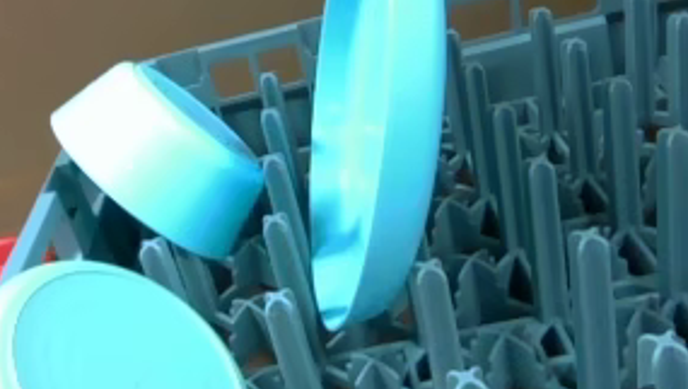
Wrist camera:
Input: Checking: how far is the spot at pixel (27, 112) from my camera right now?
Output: 61.9 centimetres
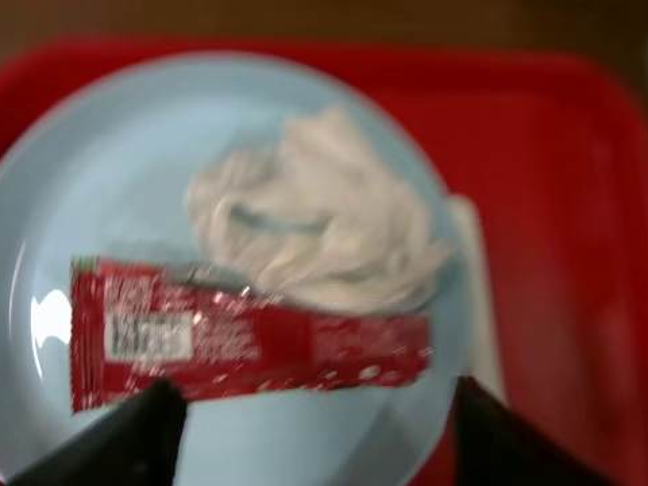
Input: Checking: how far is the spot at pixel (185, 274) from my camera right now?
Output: 16.5 centimetres
